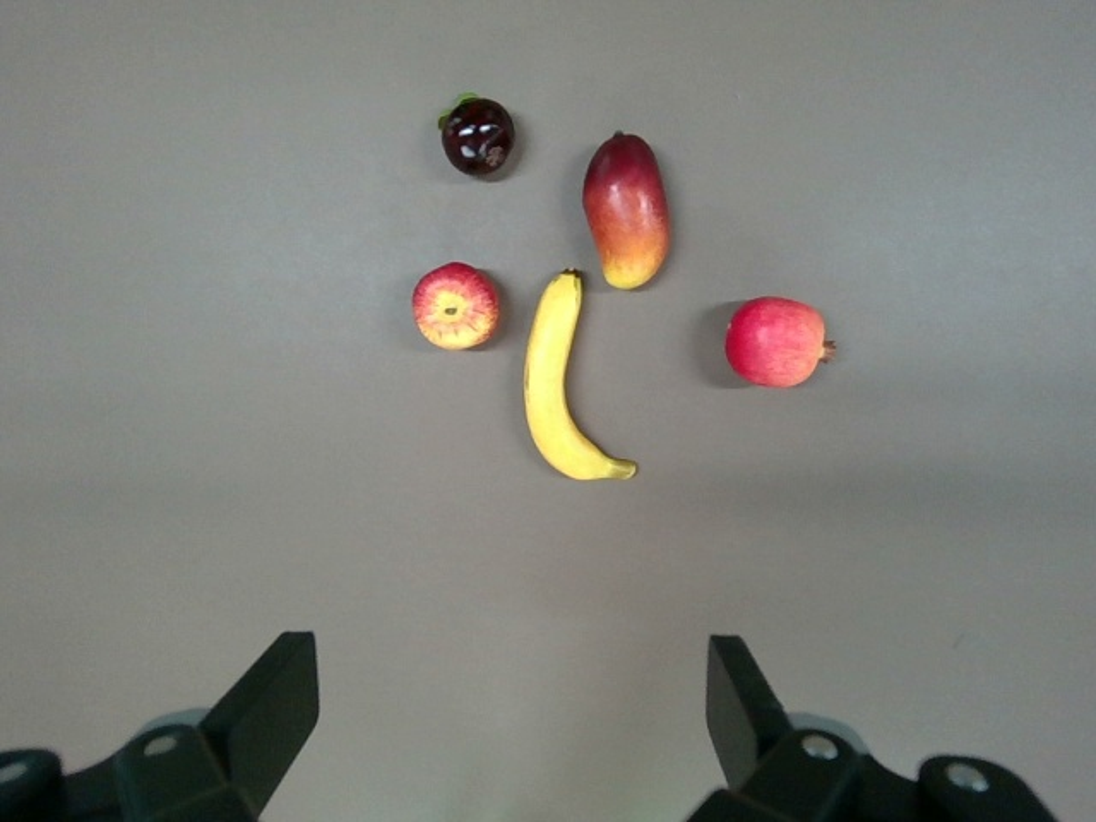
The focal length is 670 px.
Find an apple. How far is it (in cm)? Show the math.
Location: (454, 300)
Opposite edges: (413, 305), (499, 305)
Apparent span = 499 - 413 = 86 px
Real span ≈ 7.0 cm
Distance = focal length * real span / apparent span = 670 * 7.0 / 86 = 54.5 cm
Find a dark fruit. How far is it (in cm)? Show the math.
Location: (476, 129)
Opposite edges: (450, 162), (504, 108)
Apparent span = sqrt((504 - 450)^2 + (162 - 108)^2) = 76 px
Real span ≈ 6.2 cm
Distance = focal length * real span / apparent span = 670 * 6.2 / 76 = 54.7 cm
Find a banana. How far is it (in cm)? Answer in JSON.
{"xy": [565, 446], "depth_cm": 58.5}
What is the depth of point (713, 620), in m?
0.635
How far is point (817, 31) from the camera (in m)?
0.543
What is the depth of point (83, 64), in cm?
59.4
